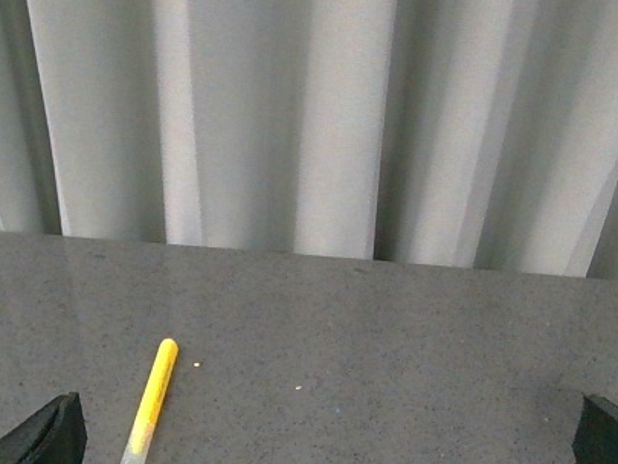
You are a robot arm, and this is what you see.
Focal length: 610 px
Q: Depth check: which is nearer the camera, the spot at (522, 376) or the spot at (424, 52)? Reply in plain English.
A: The spot at (522, 376) is closer.
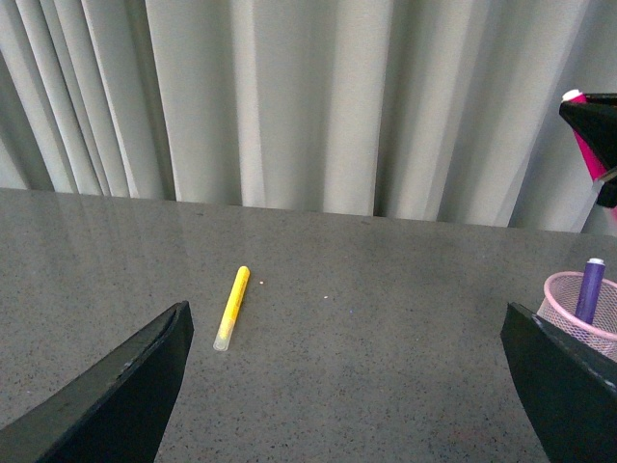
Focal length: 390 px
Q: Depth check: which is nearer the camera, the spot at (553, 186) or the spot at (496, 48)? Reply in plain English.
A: The spot at (496, 48) is closer.
